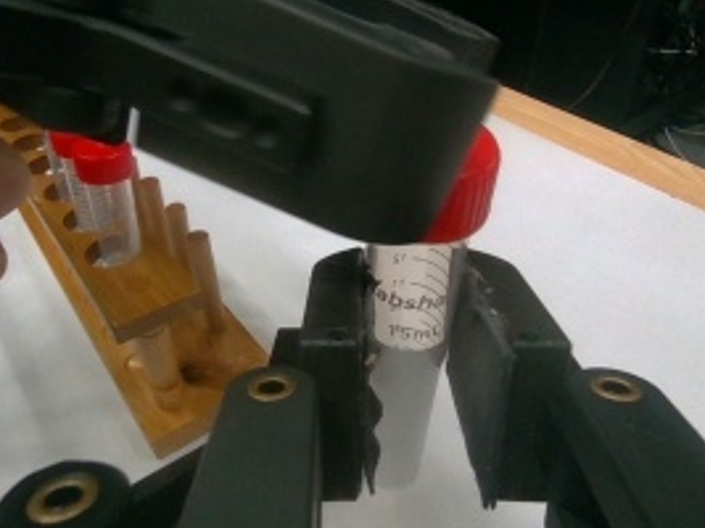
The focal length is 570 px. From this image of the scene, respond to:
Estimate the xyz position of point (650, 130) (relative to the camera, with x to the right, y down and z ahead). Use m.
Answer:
(0.917, -0.410, 1.757)

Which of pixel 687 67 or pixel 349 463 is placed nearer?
pixel 349 463

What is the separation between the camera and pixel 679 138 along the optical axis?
1775mm

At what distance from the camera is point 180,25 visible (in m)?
0.057

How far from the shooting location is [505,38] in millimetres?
1539

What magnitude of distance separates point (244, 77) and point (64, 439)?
0.264 m

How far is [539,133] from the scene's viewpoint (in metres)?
0.533

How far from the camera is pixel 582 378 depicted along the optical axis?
85 mm

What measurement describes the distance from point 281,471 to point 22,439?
0.830ft

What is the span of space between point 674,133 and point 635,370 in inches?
71.04

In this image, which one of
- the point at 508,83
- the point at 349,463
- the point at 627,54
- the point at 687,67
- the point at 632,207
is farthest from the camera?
the point at 687,67

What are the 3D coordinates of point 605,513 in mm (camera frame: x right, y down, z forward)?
(31, 30, 69)

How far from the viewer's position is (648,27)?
1.450 m

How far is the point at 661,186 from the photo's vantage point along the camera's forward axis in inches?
18.38

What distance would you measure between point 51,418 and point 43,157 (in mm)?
133

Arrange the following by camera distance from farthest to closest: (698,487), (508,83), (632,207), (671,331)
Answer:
1. (508,83)
2. (632,207)
3. (671,331)
4. (698,487)

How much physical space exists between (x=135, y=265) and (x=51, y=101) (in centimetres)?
17.6

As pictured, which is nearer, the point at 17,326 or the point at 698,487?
the point at 698,487

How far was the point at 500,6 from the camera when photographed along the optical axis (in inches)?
58.95

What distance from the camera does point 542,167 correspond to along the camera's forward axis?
0.453m

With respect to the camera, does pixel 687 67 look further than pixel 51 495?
Yes

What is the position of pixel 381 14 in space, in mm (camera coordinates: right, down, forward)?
(4, -34, 78)

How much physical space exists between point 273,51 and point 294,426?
1.83 inches
